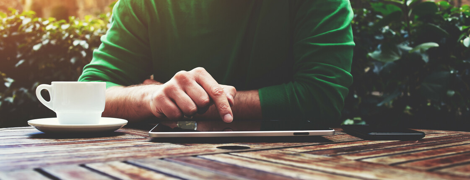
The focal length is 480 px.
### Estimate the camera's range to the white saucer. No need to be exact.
From the viewpoint of this photo, the white saucer is 64cm away.

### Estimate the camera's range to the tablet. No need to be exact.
From the viewpoint of this photo, the tablet is 63cm away.

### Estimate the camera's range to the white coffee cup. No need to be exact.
From the viewpoint of this photo, the white coffee cup is 68cm away.

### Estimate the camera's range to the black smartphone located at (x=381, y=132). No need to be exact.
From the viewpoint of this photo, the black smartphone located at (x=381, y=132) is 63cm away.

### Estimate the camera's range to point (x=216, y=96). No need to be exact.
From the viewpoint of this photo, point (x=216, y=96) is 71cm away.

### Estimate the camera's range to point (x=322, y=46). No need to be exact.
From the viewpoint of this photo, point (x=322, y=46) is 92cm away.

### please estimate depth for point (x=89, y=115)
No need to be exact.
From where the picture was taken, point (x=89, y=115) is about 69cm away.

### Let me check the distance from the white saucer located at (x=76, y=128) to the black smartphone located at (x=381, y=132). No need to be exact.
The direct distance between the white saucer located at (x=76, y=128) and the black smartphone located at (x=381, y=132) works out to 40cm.

